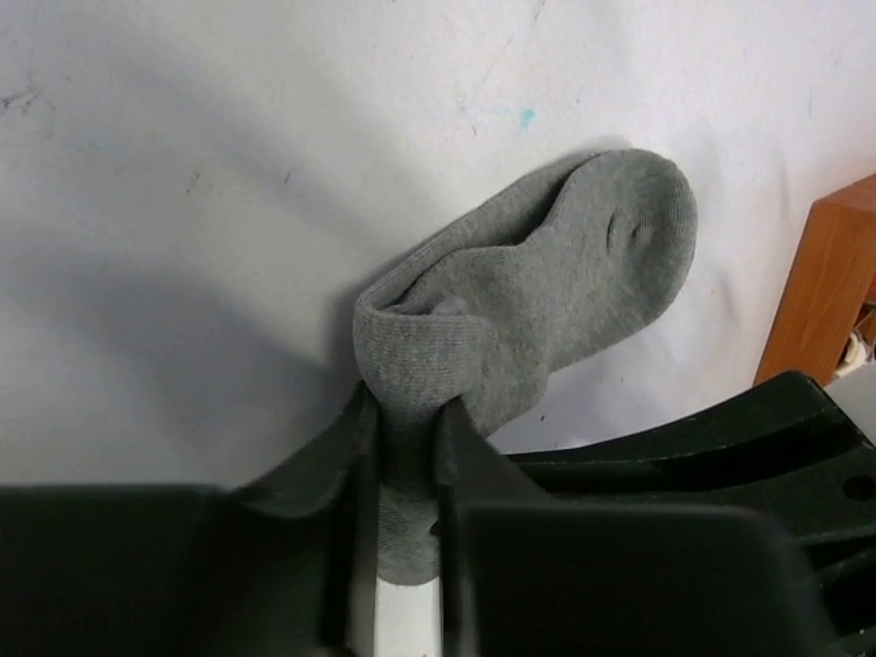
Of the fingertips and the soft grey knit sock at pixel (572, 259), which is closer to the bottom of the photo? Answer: the fingertips
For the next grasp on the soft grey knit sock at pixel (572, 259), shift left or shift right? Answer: right
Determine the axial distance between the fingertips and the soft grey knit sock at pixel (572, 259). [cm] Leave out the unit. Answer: 5.7
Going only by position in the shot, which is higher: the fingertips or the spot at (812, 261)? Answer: the spot at (812, 261)
